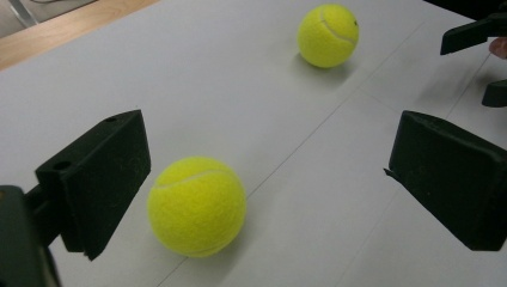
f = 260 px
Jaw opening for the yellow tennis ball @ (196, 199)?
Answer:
6.2 centimetres.
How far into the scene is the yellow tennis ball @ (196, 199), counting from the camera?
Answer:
15.2 centimetres.
